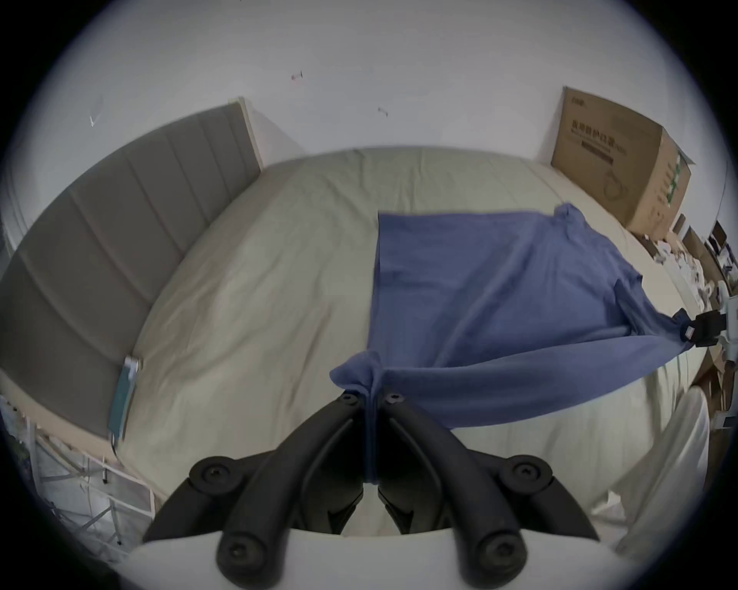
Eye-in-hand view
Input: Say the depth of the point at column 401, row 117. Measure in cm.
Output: 71.7 cm
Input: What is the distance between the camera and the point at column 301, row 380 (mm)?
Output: 223 mm
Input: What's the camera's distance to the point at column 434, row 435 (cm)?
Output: 6.2 cm
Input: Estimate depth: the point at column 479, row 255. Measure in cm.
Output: 29.8 cm
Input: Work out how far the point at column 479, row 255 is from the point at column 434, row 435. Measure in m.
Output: 0.297 m
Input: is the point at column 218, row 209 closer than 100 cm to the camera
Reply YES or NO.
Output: YES
